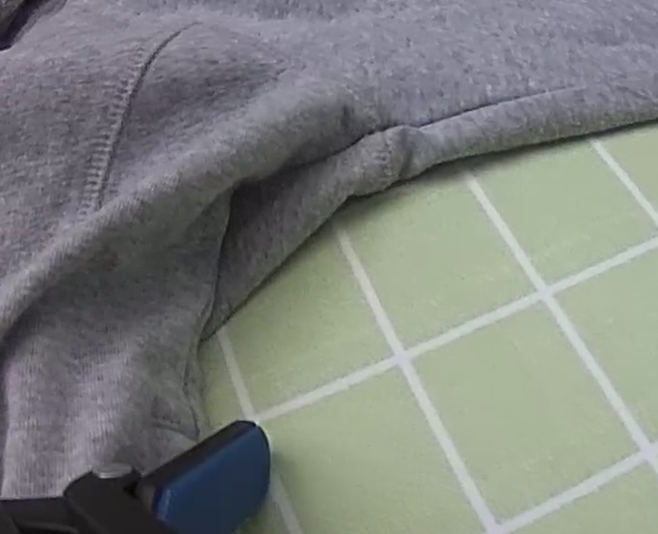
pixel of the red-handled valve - not in frame
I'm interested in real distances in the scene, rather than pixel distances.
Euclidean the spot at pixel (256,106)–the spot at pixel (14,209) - 7 cm
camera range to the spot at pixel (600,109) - 19 cm
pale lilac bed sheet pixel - no pale lilac bed sheet in view
